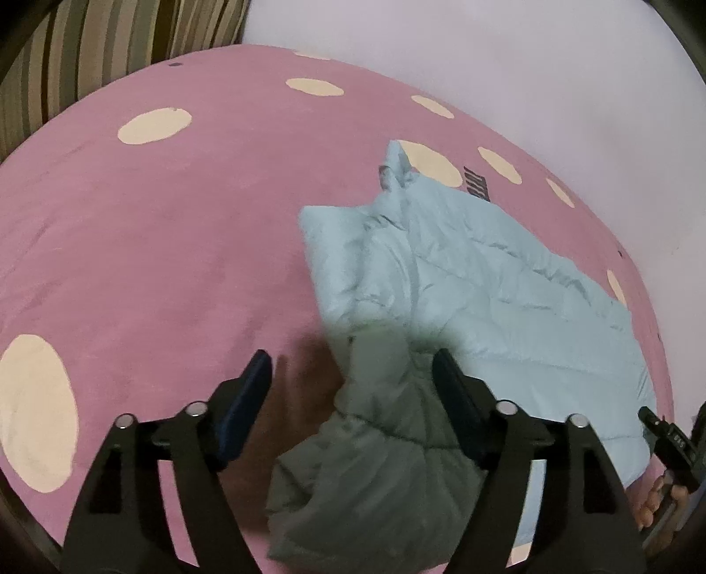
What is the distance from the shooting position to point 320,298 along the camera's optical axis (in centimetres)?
14.7

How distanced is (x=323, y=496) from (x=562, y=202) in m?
0.715

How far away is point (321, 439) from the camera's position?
10.7cm

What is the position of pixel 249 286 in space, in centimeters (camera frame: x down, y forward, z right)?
(-0.1, 15.1, -6.0)

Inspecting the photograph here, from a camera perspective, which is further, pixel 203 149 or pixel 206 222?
pixel 203 149

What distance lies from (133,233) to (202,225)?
2.12 inches

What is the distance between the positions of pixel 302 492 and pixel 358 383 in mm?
58

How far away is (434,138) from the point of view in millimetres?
381

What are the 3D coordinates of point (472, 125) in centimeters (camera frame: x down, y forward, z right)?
(-39.0, 52.2, 28.8)

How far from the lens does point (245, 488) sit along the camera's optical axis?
3.69 inches

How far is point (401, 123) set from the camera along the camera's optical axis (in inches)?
14.69

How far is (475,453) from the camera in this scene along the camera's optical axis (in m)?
0.061

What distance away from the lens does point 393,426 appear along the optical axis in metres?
0.104

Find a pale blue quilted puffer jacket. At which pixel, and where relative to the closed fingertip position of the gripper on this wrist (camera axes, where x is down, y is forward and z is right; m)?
(486, 282), offset (-0.039, 0.050, 0.097)

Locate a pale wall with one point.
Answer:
[486,66]

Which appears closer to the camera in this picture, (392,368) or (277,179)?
(392,368)

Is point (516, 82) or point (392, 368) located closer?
point (392, 368)

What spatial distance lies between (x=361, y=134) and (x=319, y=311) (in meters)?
0.259

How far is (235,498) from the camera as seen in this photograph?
0.089m
